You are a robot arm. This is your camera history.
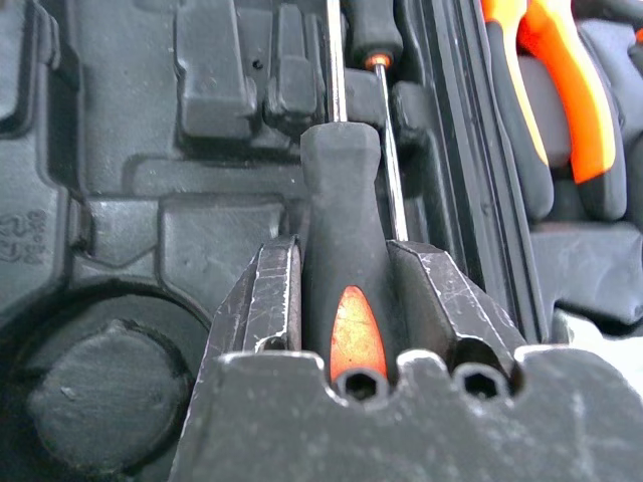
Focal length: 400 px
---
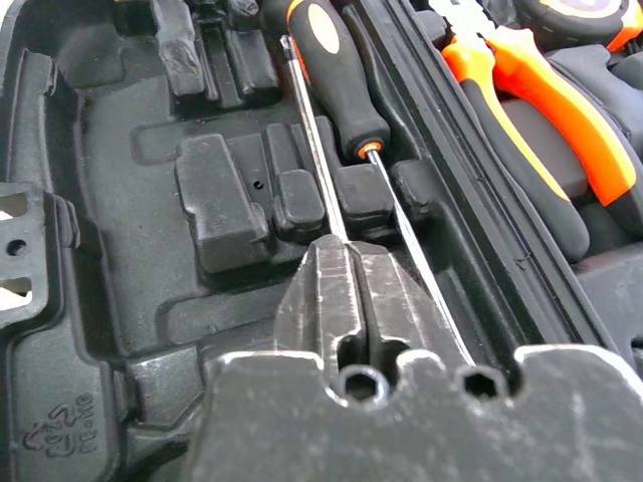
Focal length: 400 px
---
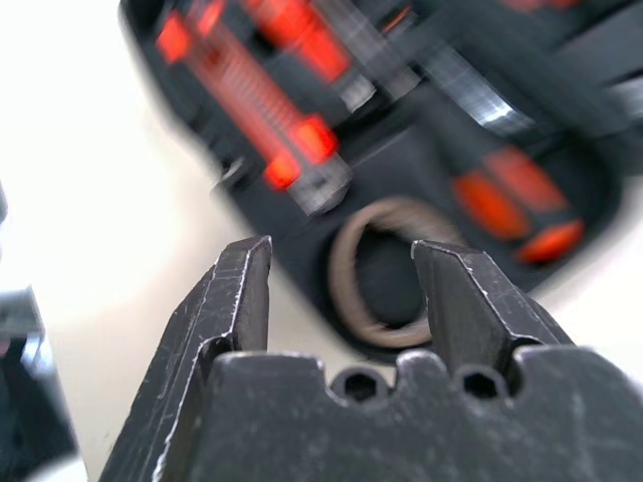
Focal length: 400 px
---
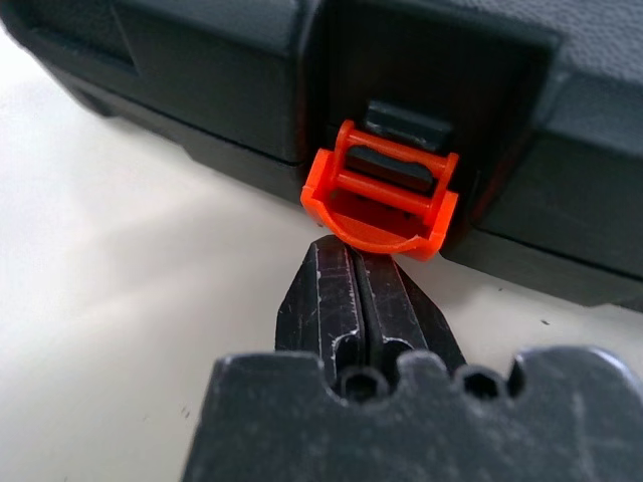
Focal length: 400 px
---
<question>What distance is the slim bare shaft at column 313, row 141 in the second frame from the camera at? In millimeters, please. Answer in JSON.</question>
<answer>{"estimate_mm": 140}</answer>
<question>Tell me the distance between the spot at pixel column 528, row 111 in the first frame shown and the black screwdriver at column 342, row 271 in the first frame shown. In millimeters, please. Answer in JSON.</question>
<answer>{"estimate_mm": 98}</answer>
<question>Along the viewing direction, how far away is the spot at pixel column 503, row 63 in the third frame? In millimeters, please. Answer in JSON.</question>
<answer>{"estimate_mm": 180}</answer>
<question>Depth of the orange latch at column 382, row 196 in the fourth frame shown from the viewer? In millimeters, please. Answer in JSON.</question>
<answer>{"estimate_mm": 77}</answer>
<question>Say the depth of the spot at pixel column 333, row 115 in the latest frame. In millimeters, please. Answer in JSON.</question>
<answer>{"estimate_mm": 84}</answer>
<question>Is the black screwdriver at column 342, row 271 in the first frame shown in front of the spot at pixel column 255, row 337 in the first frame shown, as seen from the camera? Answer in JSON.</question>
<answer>{"estimate": false}</answer>
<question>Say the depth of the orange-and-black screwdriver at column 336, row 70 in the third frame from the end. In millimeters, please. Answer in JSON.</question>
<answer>{"estimate_mm": 152}</answer>
